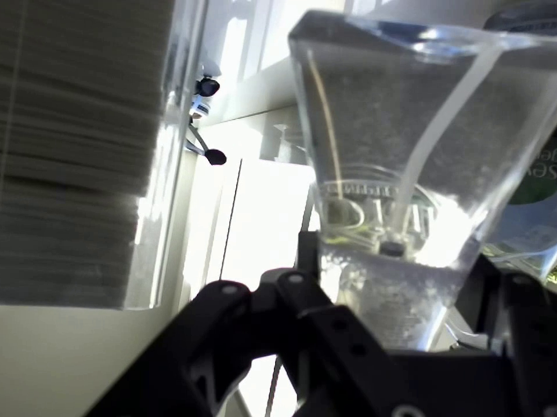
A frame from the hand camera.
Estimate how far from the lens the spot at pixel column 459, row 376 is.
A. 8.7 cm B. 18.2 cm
A
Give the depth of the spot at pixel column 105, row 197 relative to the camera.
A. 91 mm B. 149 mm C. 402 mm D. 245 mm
B
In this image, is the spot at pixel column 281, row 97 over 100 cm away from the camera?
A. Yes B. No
B
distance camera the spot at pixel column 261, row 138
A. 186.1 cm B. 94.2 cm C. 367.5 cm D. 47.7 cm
B
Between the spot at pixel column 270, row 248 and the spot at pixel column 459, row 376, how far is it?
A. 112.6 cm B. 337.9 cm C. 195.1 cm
A
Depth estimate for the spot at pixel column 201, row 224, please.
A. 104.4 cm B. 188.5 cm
B
